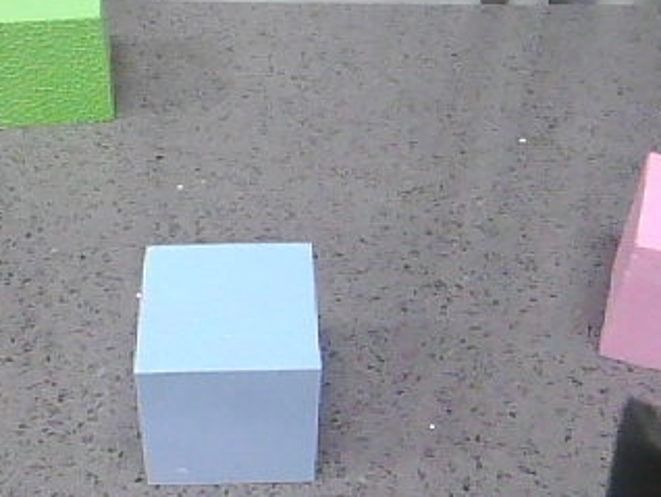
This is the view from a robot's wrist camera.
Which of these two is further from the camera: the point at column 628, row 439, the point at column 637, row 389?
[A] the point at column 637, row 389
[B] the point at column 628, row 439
[A]
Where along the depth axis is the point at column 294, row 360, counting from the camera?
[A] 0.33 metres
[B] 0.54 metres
[A]
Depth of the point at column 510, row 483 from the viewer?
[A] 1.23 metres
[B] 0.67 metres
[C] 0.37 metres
[C]
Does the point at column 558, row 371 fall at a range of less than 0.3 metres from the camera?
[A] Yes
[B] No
[B]
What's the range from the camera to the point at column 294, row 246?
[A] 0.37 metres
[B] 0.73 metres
[A]
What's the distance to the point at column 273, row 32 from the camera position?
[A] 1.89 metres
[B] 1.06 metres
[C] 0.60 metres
[C]
